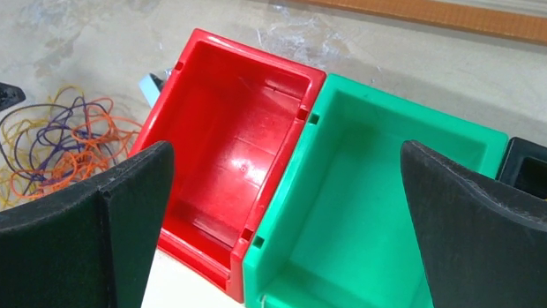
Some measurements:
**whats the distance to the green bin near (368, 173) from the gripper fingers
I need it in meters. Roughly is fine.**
0.19 meters.

